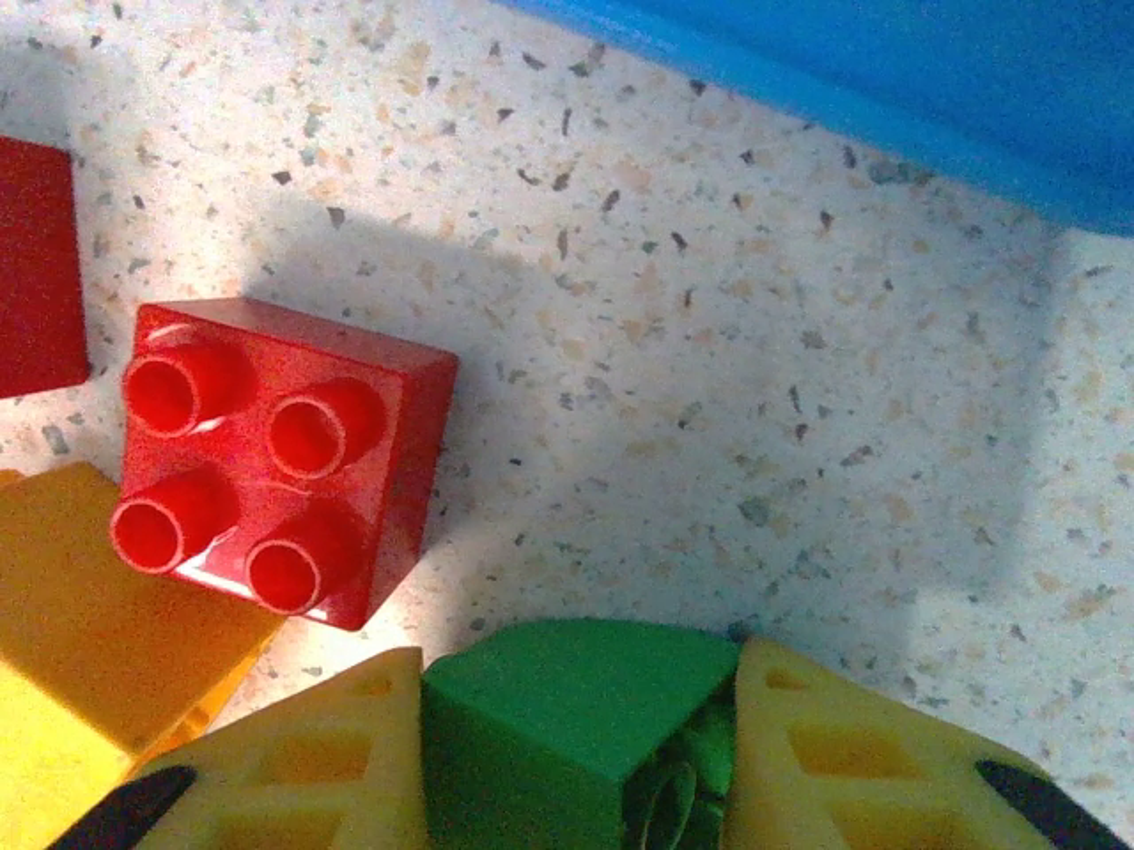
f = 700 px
Please work out how wide the red brick located at [275, 463] is.
(a) 2.1 cm
(b) 3.5 cm
(b) 3.5 cm
Estimate the camera's range to the green brick located at [567, 700].
(a) 7.6 cm
(b) 27.3 cm
(c) 14.4 cm
(d) 4.0 cm
(a) 7.6 cm
Taking depth into account, what's the distance between the red brick located at [275, 463] and the green brick located at [567, 700]?
(a) 8.0 cm
(b) 4.2 cm
(b) 4.2 cm
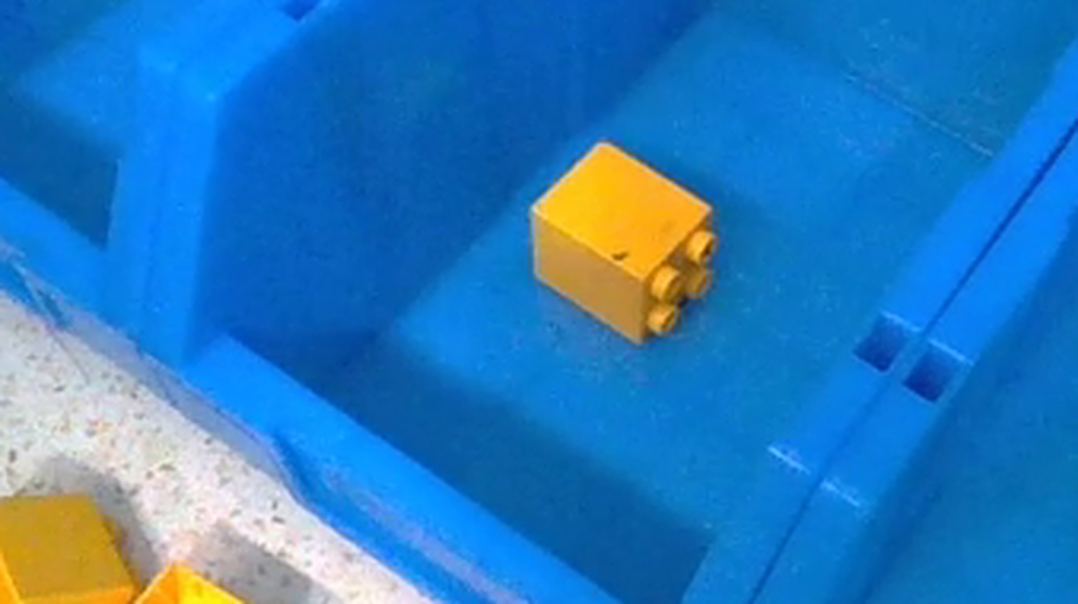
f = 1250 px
Please work out how wide the yellow-orange cube is.
(a) 5.1 cm
(b) 7.4 cm
(a) 5.1 cm
Estimate the camera's range to the yellow-orange cube.
(a) 33.1 cm
(b) 57.5 cm
(c) 99.6 cm
(d) 19.1 cm
(a) 33.1 cm
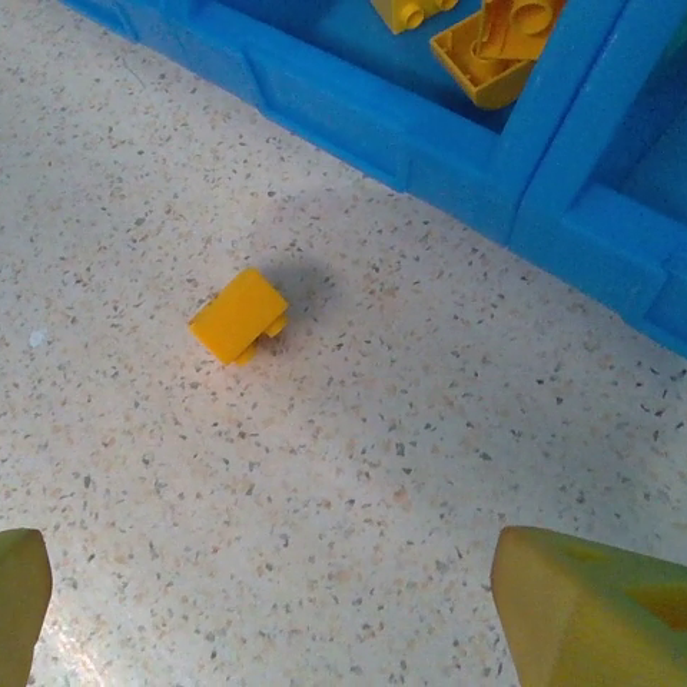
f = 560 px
Estimate the camera's range to the loose yellow brick.
(a) 35.5 cm
(b) 63.3 cm
(c) 112.6 cm
(d) 20.0 cm
(d) 20.0 cm
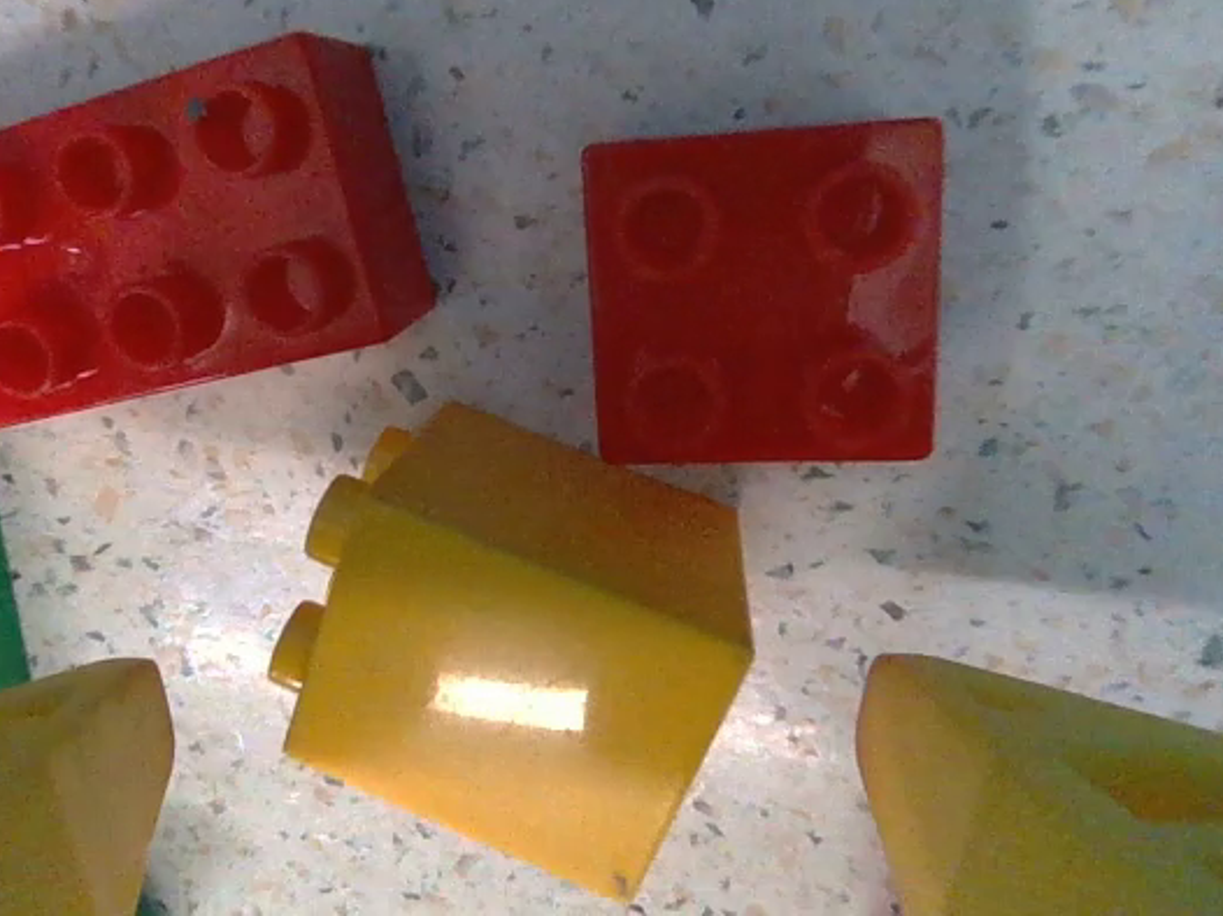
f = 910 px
Estimate the camera's range to the red square brick located at [768, 294].
(a) 1.8 cm
(b) 3.8 cm
(c) 8.3 cm
(d) 18.0 cm
(c) 8.3 cm
